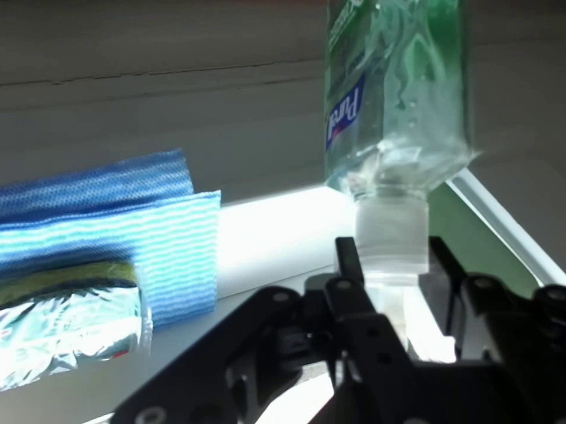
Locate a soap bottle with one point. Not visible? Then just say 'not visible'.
402,112
